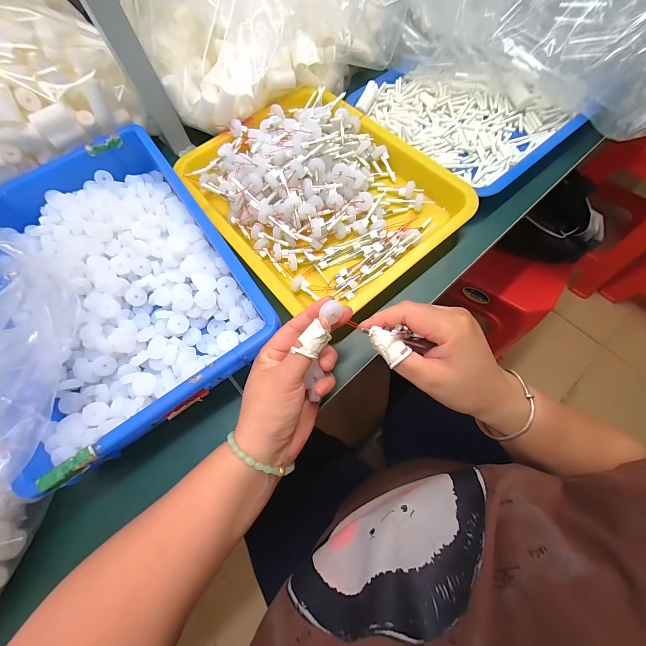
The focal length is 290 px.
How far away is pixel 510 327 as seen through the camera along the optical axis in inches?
24.26

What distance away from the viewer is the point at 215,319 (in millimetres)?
323

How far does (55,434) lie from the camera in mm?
258

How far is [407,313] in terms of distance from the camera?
229 mm

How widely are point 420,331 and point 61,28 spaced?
53.3 cm

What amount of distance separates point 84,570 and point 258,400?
0.549ft

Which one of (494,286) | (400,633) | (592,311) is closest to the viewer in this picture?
(400,633)

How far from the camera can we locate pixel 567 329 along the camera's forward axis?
3.409 ft

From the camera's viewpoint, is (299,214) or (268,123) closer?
(299,214)

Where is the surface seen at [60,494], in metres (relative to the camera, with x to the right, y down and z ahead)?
(-0.247, 0.162, 0.271)

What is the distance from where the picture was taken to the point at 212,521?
0.678 feet

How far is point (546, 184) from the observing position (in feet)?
1.250

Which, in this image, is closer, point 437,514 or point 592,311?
point 437,514

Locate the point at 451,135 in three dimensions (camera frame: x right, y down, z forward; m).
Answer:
(0.184, -0.269, 0.411)

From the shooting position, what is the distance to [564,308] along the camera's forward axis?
106.1 centimetres

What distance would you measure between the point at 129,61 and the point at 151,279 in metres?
0.264

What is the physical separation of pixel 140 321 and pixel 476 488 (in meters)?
0.378

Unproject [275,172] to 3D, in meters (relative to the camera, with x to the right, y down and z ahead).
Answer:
(-0.055, -0.176, 0.336)

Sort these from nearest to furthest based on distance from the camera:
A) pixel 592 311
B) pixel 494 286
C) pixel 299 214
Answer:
1. pixel 299 214
2. pixel 494 286
3. pixel 592 311

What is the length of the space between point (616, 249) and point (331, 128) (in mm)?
1069

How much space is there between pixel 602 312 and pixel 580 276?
144mm

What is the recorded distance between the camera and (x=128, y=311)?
12.98 inches

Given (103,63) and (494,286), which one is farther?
(494,286)
